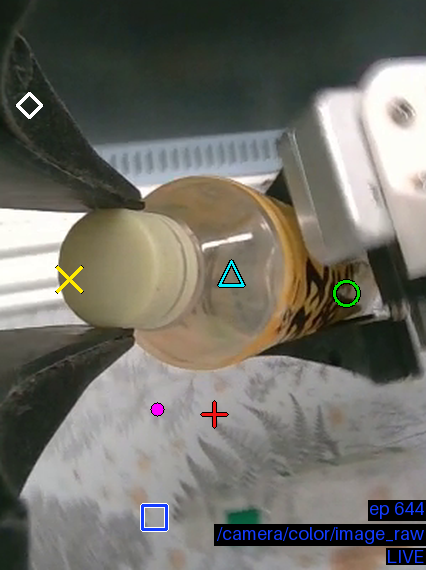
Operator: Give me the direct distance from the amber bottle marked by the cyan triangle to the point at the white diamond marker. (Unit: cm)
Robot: Approximately 9.7 cm
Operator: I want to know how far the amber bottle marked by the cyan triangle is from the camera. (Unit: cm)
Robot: Approximately 16.5 cm
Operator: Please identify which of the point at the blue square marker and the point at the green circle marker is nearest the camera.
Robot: The point at the green circle marker
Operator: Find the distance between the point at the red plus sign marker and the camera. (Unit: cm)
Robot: Approximately 47.9 cm
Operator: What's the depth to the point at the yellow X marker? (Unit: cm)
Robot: Approximately 13.6 cm
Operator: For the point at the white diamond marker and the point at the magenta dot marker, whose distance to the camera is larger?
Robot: The point at the magenta dot marker
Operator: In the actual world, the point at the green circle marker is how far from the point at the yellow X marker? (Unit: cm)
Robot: Approximately 11.8 cm
